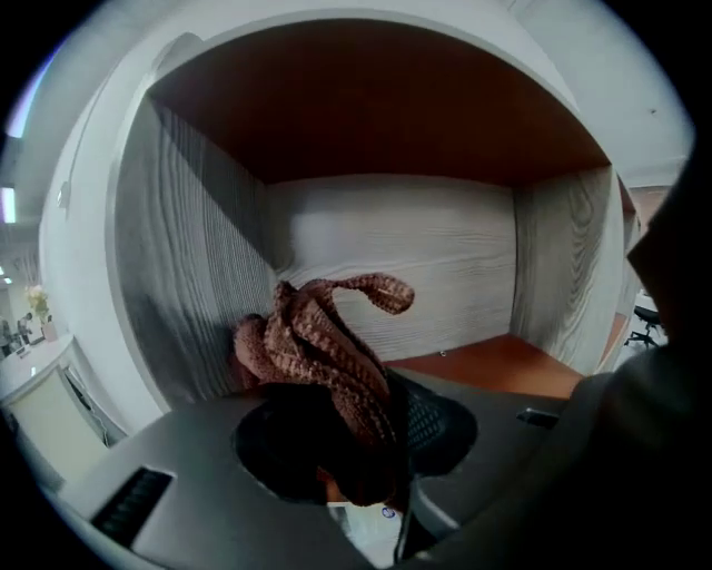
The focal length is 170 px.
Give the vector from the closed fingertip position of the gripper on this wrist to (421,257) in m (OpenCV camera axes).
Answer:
(0.060, -0.082, 0.058)

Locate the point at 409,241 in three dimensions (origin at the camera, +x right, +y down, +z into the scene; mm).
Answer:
(55, -45, 164)

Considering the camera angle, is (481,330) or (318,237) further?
(481,330)

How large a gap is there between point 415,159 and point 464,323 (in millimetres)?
190

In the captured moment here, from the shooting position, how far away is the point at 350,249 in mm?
161

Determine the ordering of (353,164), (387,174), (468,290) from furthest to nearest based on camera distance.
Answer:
(468,290), (387,174), (353,164)

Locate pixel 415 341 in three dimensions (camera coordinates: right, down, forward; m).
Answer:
(0.070, 0.067, 0.186)

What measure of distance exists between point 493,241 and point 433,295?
108mm

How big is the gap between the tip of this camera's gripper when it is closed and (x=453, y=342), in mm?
142

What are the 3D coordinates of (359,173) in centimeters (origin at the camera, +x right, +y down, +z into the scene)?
(0.4, -10.8, 14.4)

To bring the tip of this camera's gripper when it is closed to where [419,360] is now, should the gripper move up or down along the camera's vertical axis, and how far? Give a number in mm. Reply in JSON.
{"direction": "down", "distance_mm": 36}

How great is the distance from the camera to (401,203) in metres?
0.156

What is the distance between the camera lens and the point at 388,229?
16.1 centimetres

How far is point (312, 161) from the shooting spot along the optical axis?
11.7 centimetres

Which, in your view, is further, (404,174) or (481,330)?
(481,330)

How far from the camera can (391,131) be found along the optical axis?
0.287 ft

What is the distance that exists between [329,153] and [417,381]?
158 millimetres

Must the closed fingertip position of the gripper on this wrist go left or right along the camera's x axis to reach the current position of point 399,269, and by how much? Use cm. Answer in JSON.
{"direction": "right", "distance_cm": 3.7}

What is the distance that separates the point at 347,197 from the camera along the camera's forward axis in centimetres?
15.1

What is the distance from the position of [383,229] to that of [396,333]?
4.45 inches

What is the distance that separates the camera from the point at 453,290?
178mm

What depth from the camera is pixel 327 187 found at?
0.147 m

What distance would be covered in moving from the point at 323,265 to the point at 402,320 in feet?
0.337

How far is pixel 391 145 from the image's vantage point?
103 mm

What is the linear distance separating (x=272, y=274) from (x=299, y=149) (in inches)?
4.43

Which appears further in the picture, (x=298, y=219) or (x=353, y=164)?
(x=298, y=219)

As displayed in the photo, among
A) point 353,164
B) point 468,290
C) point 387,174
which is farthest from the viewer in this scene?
point 468,290
